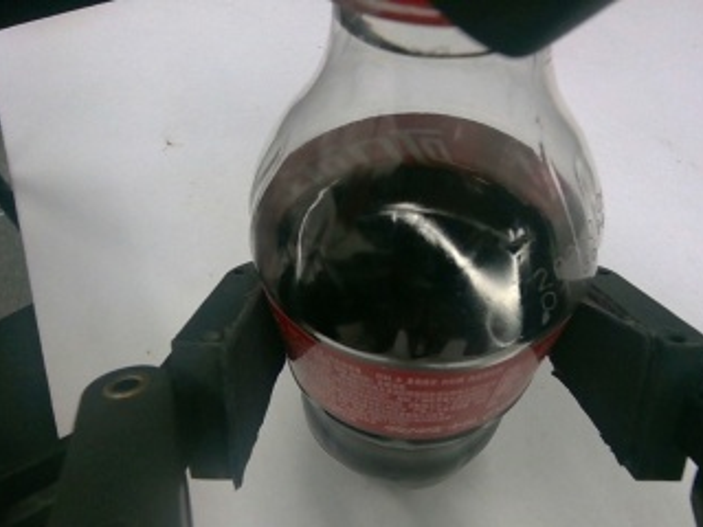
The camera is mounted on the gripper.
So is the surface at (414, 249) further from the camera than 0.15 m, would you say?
no
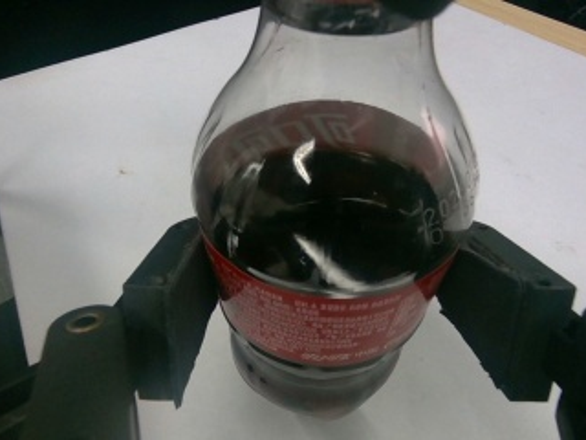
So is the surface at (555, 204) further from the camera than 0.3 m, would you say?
no
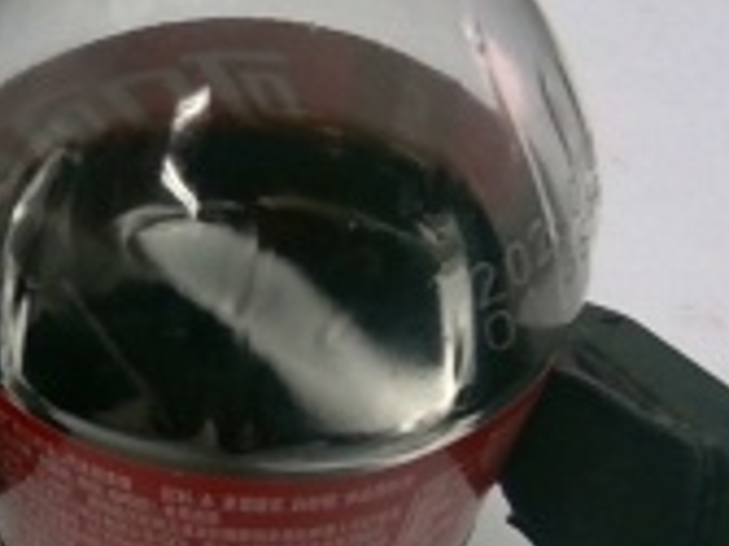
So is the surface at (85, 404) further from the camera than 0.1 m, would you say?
no
